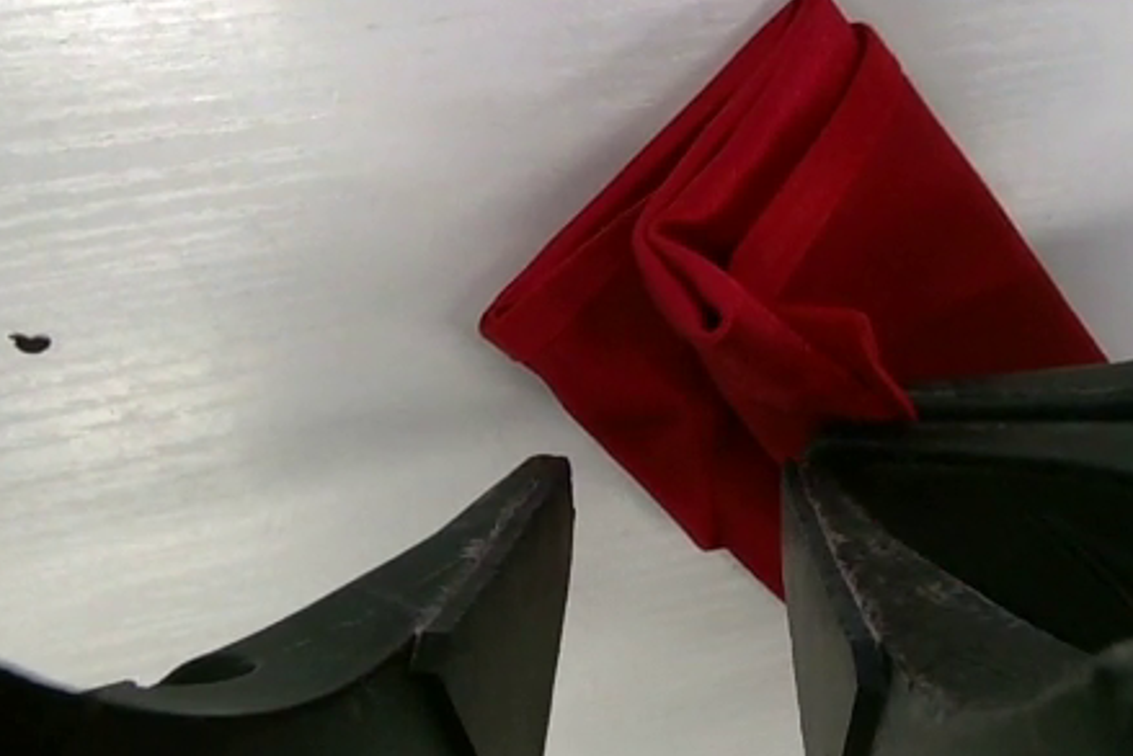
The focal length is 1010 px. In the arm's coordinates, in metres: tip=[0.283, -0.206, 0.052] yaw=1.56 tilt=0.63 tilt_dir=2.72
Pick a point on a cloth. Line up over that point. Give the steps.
Cloth: at (801, 256)
Where the gripper would land: (629, 403)
Error right in the picture ≈ 0.028 m
Error up in the picture ≈ 0.026 m
Picture right, in the arm's axes = (cos(yaw), sin(yaw)) = (cos(1.56), sin(1.56)) = (0.011, 1.000)
Picture up, in the arm's axes = (-sin(yaw), cos(yaw)) = (-1.000, 0.011)
Move = error right · picture right + error up · picture up = 0.028 · (0.011, 1.000) + 0.026 · (-1.000, 0.011) = (-0.026, 0.028) m
New position = tip + move = (0.283, -0.206) + (-0.026, 0.028) = (0.257, -0.178) m
Distance to move = √((-0.026)² + 0.028²) = 0.038 m
Lined up before moving (within 0.02 m)? 0.038 ≥ 0.02, so no
